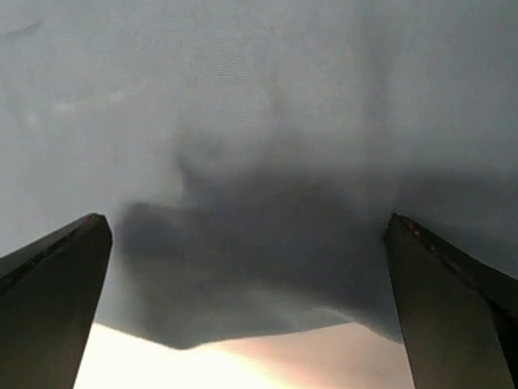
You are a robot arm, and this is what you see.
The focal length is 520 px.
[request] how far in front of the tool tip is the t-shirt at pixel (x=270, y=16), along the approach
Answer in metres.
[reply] 0.040 meters.
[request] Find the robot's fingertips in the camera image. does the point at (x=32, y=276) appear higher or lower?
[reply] Lower.
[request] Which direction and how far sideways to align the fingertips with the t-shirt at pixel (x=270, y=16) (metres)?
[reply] Right: 0.006 meters.
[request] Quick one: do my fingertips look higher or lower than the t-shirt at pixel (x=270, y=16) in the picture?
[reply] Lower.
